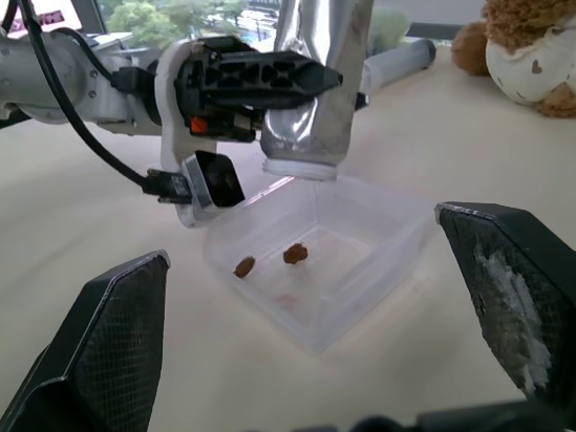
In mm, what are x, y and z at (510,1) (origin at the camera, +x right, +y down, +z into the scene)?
(195, -189, 376)

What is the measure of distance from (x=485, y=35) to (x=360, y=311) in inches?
14.53

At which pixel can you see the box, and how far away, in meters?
(354, 279), 0.226 meters

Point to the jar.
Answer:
(314,130)

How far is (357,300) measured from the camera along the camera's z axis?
226 millimetres

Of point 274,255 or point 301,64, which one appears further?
point 274,255

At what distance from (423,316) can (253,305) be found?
9.3 centimetres

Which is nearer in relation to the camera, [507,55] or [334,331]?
[334,331]

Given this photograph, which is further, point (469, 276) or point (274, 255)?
point (274, 255)

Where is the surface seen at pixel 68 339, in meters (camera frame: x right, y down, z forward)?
(-0.034, 0.019, 0.062)

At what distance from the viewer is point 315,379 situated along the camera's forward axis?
7.82 inches

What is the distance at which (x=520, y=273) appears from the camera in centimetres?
6.9

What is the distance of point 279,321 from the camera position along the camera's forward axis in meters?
0.221

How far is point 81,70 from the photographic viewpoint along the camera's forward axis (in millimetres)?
260

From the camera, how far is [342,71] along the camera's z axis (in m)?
0.199

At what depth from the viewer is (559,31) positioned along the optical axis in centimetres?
37.0

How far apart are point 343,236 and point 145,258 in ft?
0.681

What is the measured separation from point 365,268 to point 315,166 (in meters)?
0.066

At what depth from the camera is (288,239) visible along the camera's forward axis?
28.6cm
